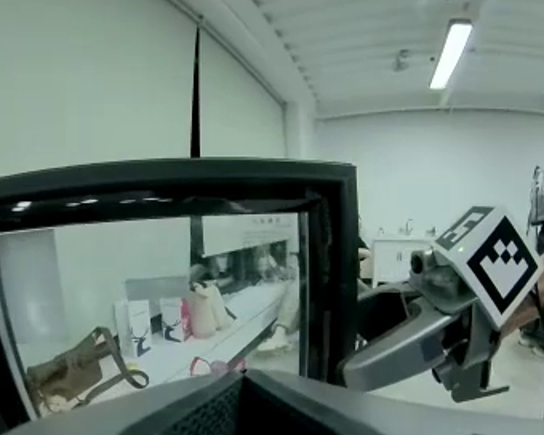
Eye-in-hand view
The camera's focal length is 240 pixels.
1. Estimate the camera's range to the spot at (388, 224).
around 3450 mm
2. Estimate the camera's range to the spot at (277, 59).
around 2507 mm
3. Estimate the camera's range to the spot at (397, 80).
around 3082 mm
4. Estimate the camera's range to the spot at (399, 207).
around 3431 mm
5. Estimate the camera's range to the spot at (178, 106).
around 1463 mm
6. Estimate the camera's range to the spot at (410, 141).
around 3451 mm
